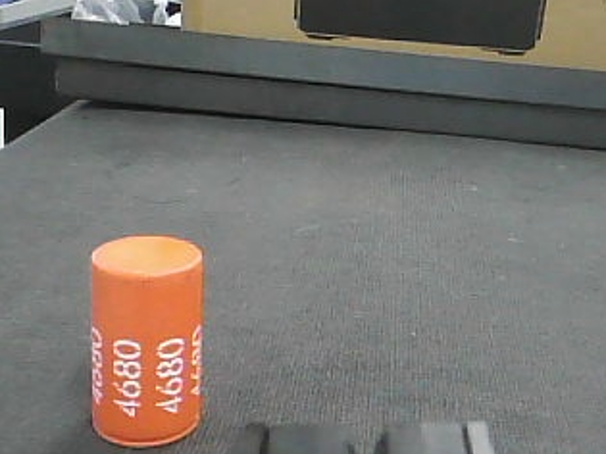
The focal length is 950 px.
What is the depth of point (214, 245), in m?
0.624
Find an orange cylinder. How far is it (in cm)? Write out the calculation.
Pixel: (147, 341)
Edges: (148, 235), (148, 447)
Apparent size = 447 - 235 = 212 px
True size ~ 8.8 cm
Distance = focal length * true size / apparent size = 950 * 8.8 / 212 = 39.4 cm
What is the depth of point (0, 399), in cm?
43.1
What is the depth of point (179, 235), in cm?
63.4
